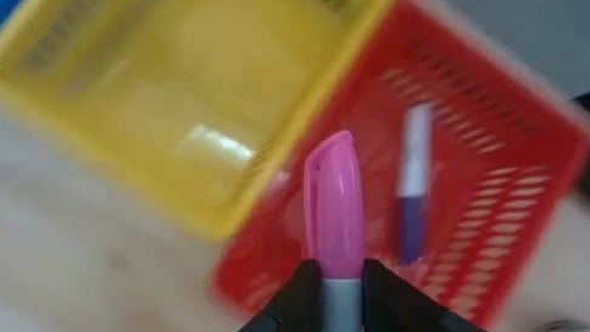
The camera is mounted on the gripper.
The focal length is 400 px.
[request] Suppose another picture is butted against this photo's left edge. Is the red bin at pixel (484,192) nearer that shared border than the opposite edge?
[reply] No
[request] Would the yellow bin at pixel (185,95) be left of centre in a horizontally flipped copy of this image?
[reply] No
